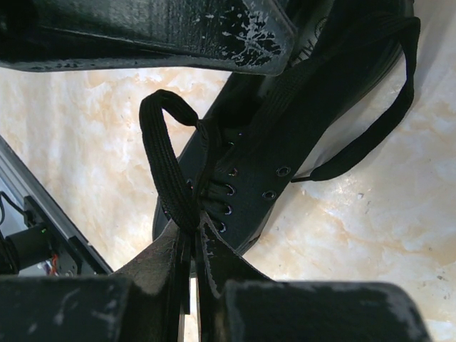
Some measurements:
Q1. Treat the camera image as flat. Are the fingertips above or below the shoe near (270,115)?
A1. The fingertips appear below the shoe near (270,115) in the camera image.

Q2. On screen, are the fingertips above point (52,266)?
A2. Yes.

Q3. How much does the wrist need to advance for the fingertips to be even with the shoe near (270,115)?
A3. That'd be 1.3 inches.

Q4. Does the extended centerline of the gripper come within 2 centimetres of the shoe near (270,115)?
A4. no

